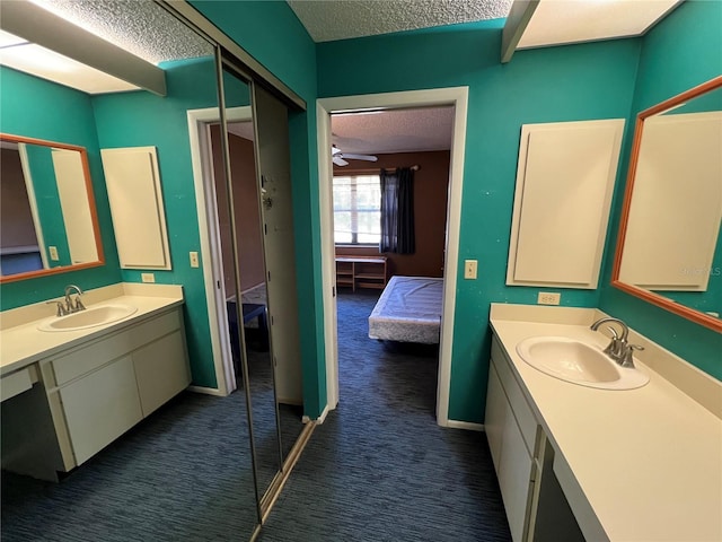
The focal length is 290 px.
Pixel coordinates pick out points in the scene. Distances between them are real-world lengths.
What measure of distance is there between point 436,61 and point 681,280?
5.13ft

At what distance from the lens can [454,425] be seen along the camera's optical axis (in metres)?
2.08

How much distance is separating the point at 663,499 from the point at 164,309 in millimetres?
1610

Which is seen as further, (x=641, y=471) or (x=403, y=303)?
(x=403, y=303)

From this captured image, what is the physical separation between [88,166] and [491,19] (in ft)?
6.35

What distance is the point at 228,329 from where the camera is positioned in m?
1.26

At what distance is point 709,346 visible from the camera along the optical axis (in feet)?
3.33

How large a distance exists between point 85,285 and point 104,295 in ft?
0.20

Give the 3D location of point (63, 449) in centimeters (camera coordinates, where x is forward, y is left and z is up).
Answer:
(94, 97, -58)

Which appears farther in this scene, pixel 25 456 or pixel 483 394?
pixel 483 394

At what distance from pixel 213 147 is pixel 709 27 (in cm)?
188

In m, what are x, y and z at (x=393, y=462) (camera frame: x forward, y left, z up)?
(1.80, -0.20, -1.19)

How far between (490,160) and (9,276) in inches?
76.9

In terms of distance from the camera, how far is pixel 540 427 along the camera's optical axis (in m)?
1.03

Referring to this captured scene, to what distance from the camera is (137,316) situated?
1.02m

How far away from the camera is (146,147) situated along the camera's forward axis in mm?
936

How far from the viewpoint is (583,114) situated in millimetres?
1538

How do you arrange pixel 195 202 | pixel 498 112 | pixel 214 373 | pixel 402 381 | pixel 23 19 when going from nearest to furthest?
pixel 23 19 < pixel 195 202 < pixel 214 373 < pixel 498 112 < pixel 402 381

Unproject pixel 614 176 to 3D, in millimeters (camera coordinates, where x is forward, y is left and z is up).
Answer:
(1547, -1350, 502)

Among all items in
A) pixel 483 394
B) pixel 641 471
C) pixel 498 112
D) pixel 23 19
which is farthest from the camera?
pixel 483 394

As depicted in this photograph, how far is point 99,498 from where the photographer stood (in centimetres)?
99

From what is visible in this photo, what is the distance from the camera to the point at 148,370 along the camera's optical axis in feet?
3.62
